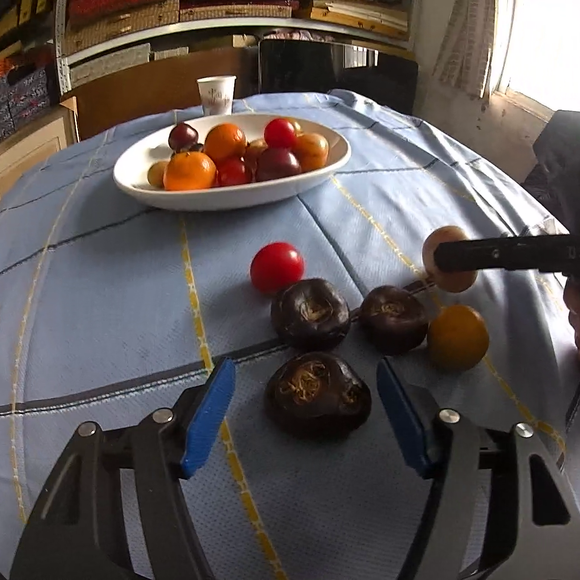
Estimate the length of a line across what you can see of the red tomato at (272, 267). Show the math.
Real size: about 3.2 cm
Opposite edges: (250, 278), (299, 254)
Size in pixels = sqrt((299 - 250)^2 + (278 - 254)^2) = 55 px
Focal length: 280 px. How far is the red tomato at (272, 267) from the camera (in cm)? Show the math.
Depth = focal length * real size / size in pixels = 280 * 3.2 / 55 = 16.3 cm
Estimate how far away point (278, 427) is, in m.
0.12
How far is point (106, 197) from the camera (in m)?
0.24
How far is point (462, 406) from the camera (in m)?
0.13
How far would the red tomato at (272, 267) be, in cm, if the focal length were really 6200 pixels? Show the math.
Depth = focal length * real size / size in pixels = 6200 * 3.2 / 55 = 360.7 cm
